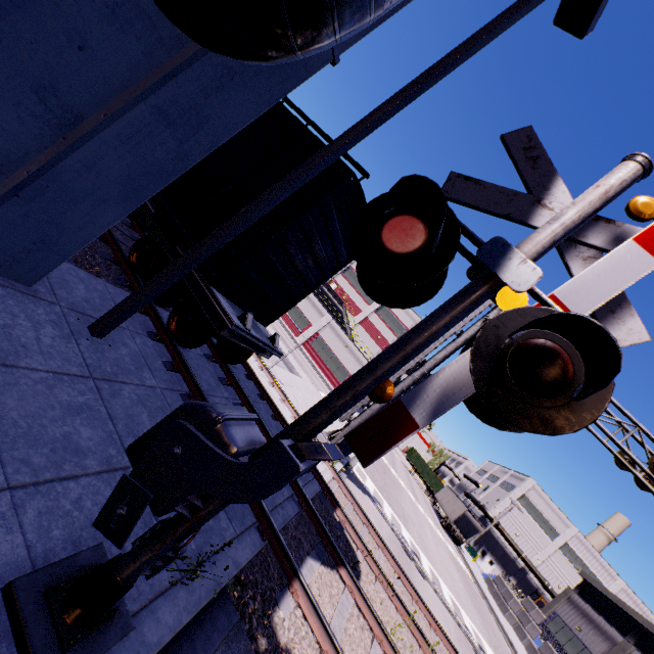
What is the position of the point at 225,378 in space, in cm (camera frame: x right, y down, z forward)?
(-248, 126, 799)

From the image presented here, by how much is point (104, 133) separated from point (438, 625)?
13227mm

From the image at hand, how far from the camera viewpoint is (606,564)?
47.4m

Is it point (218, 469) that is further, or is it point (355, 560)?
point (355, 560)

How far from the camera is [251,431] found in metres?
2.46

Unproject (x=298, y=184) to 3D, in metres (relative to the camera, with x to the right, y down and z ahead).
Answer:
(-0.41, -2.09, 4.80)

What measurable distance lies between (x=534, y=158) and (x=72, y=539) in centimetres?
486

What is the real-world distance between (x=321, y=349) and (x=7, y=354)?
35846 millimetres

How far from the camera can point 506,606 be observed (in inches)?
1153

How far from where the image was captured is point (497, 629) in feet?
70.8

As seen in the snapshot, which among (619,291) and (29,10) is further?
(29,10)

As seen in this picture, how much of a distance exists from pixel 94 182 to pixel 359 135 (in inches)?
137

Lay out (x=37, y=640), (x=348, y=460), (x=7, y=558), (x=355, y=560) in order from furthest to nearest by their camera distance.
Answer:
(x=348, y=460), (x=355, y=560), (x=7, y=558), (x=37, y=640)

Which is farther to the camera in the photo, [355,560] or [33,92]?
[355,560]

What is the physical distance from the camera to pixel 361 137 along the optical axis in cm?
484

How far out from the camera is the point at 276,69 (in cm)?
398

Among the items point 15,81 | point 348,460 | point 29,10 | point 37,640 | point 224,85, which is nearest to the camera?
point 37,640

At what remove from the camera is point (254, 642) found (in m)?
3.71

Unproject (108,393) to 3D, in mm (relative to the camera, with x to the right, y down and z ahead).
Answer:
(-2742, 841, 4109)

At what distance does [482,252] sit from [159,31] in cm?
376

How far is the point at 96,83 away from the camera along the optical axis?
10.6 feet

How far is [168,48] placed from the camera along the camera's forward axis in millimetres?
3365

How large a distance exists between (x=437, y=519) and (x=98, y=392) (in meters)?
49.0
